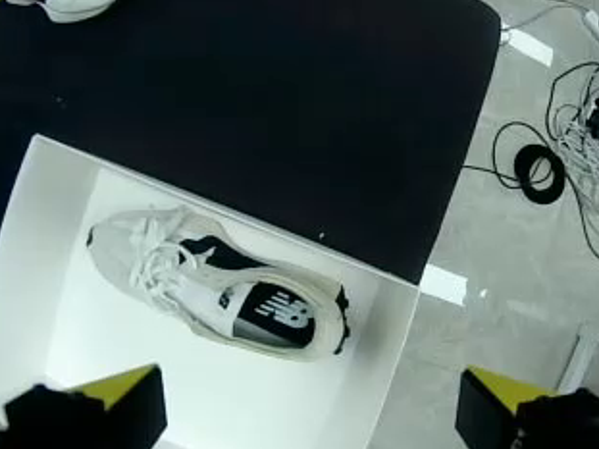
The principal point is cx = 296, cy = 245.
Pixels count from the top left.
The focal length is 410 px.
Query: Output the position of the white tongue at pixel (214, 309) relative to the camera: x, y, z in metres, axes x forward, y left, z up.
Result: (0.346, 0.080, -0.067)
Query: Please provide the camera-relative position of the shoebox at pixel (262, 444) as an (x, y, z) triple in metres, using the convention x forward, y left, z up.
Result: (0.442, 0.052, -0.254)
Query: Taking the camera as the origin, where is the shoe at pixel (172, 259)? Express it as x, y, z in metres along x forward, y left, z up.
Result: (0.372, 0.127, -0.025)
